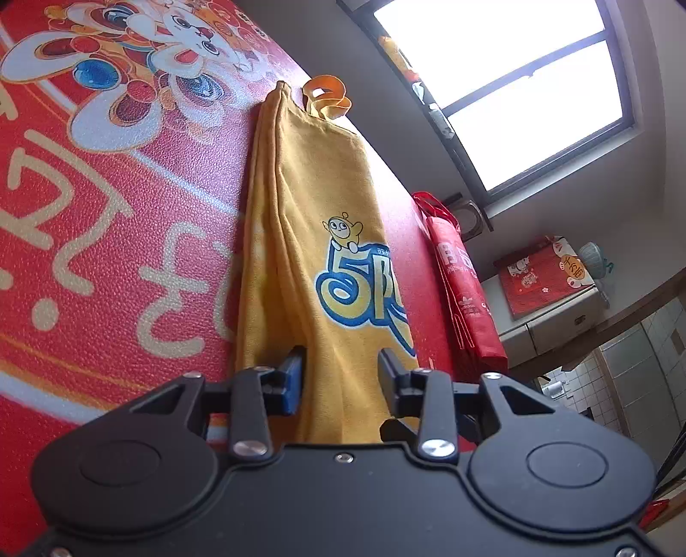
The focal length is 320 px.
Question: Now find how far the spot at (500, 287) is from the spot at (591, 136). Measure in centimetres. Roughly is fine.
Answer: 125 centimetres

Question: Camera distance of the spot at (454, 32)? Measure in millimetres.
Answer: 1143 millimetres

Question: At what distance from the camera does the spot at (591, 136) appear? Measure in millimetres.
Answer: 1477 millimetres

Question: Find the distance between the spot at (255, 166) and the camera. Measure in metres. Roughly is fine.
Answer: 0.22 metres

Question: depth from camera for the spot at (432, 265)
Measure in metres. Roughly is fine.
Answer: 0.63 metres

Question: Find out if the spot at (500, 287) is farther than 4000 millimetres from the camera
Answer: nope

